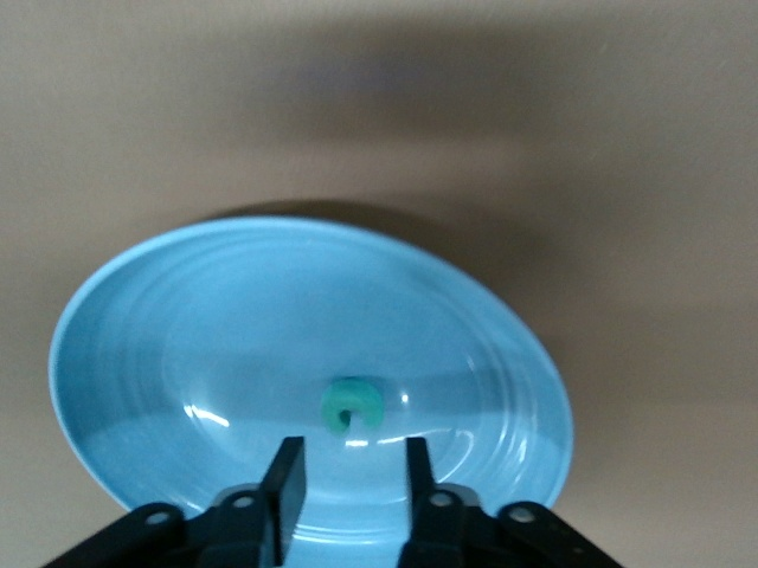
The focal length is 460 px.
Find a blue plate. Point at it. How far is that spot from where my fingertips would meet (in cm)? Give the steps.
Where the fingertips would meet: pixel (353, 462), depth: about 16.4 cm
Blue plate: pixel (166, 343), depth: about 17.8 cm
Ahead = object depth - fingertip depth = 17.8 - 16.4 = 1.4 cm
Right of the fingertips: about -7.4 cm
Down from the fingertips: about -4.1 cm
Straight-line distance = sqrt(ahead^2 + right^2 + down^2) = sqrt(1.4^2 + (-7.4)^2 + (-4.1)^2) = 8.6 cm
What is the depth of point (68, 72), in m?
0.137
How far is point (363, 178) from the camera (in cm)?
14.6
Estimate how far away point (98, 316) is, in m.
0.161
